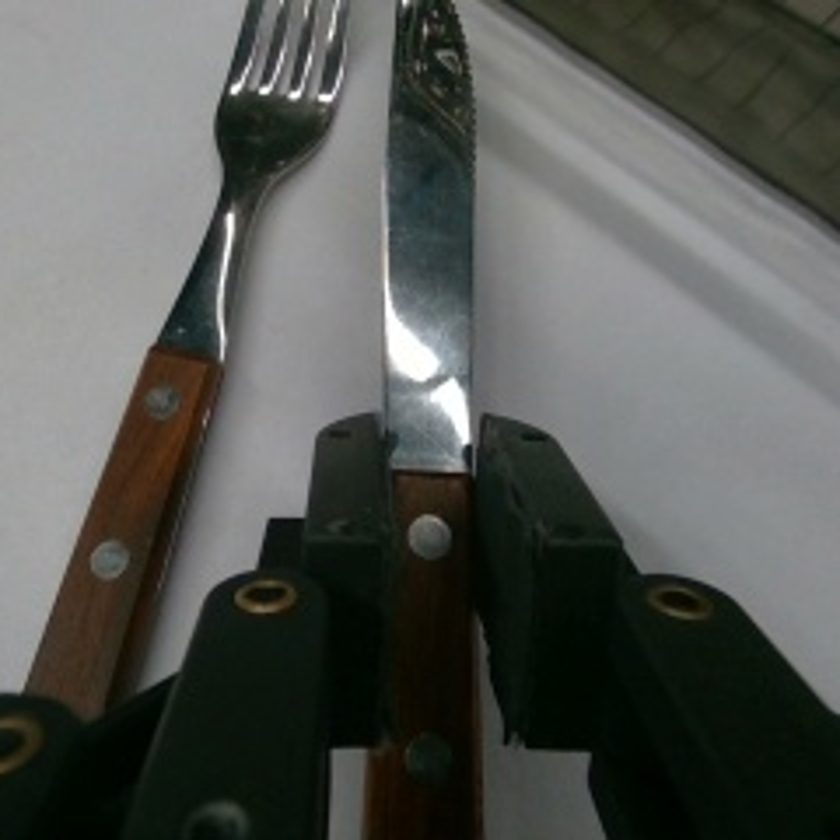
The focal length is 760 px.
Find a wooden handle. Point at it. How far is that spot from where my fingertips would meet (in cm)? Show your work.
Where the fingertips would meet: pixel (412, 464), depth ≈ 11.2 cm
Wooden handle: pixel (92, 645), depth ≈ 11.2 cm
Ahead = object depth − fingertip depth = 11.2 − 11.2 = 0.0 cm
Right of the fingertips ≈ -4.7 cm
Down from the fingertips ≈ 2.7 cm
Distance = √(ahead² + right² + down²) = √(0.0² + (-4.7)² + 2.7²) = 5.4 cm
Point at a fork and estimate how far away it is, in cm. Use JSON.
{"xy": [278, 99], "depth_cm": 15.7}
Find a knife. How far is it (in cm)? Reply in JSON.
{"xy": [421, 778], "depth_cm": 8.0}
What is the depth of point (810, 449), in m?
0.13
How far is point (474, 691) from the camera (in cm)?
8.3
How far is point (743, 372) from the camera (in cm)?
13.6
